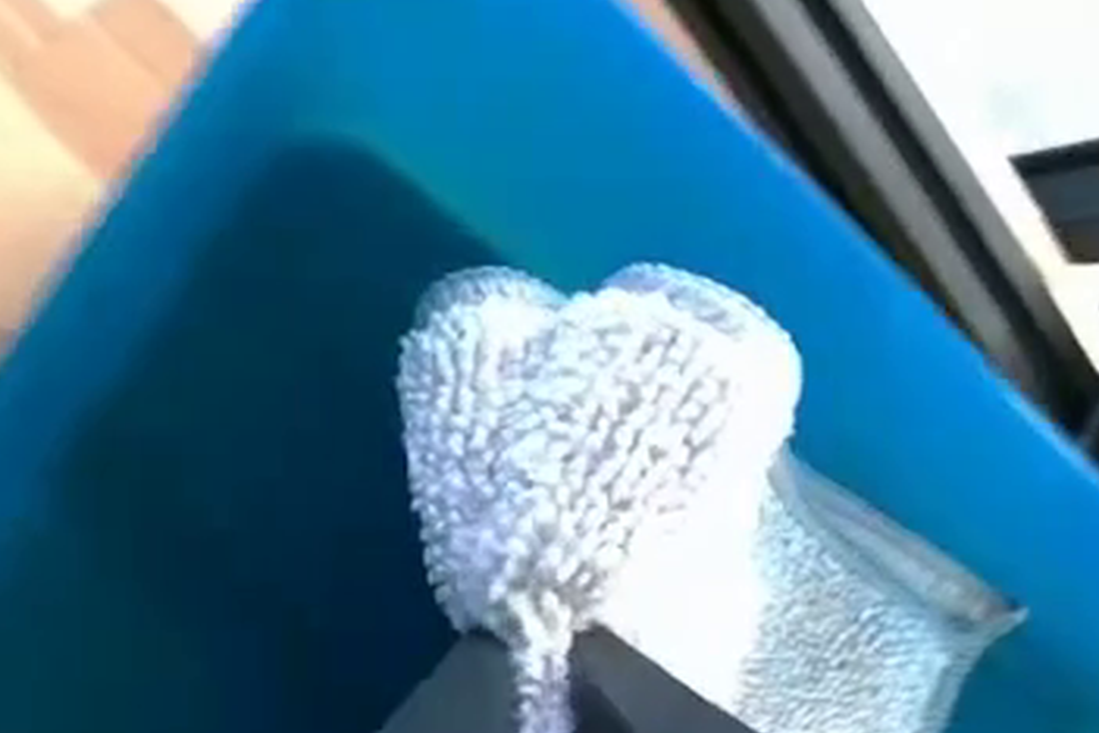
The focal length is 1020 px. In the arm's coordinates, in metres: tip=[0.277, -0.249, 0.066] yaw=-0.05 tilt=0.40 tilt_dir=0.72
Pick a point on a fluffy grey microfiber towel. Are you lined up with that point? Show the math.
Fluffy grey microfiber towel: pixel (637, 427)
Where the gripper would land: (380, 563)
Offset right in the picture ≈ 0.014 m
Offset up in the picture ≈ 0.026 m
Picture right, in the arm's axes = (cos(yaw), sin(yaw)) = (cos(-0.05), sin(-0.05)) = (0.999, -0.050)
Picture up, in the arm's axes = (-sin(yaw), cos(yaw)) = (0.050, 0.999)
Move = offset right × picture right + offset up × picture up = 0.014 × (0.999, -0.050) + 0.026 × (0.050, 0.999) = (0.015, 0.025) m
Goal = tip + move = (0.277, -0.249) + (0.015, 0.025) = (0.292, -0.224) m
Distance to move = √(0.015² + 0.025²) = 0.029 m
Lined up (within 0.02 m)? 0.029 ≥ 0.02, so no
